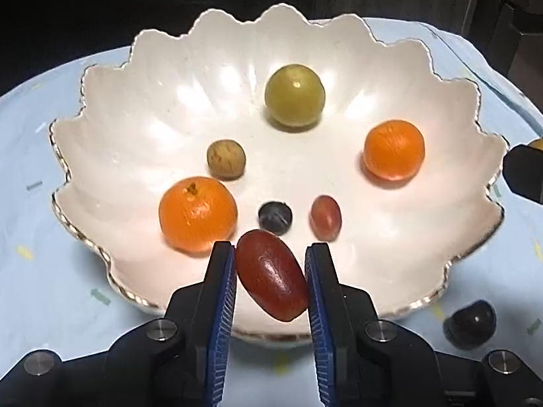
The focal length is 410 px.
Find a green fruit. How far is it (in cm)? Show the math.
Position in the image: (294, 97)
Opposite edges: (294, 64), (294, 127)
Size in the image = 127 - 64 = 63 px
Actual size ≈ 4.8 cm
Depth = focal length × actual size / size in the image = 410 × 4.8 / 63 = 31.2 cm
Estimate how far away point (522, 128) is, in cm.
33.0
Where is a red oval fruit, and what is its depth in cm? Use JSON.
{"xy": [269, 269], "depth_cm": 11.1}
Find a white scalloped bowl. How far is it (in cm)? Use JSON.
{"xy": [144, 127], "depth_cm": 29.1}
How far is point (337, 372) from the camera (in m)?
0.070
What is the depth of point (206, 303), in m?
0.088
